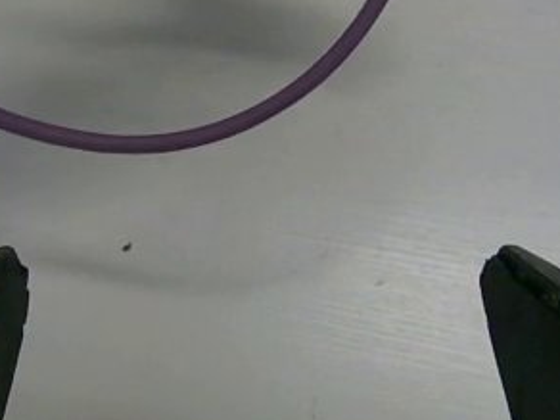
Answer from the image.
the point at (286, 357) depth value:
467mm
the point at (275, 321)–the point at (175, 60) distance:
190mm
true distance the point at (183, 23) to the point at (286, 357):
237mm
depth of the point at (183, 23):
520mm
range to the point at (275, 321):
472mm
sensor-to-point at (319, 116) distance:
497mm
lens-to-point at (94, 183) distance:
502mm
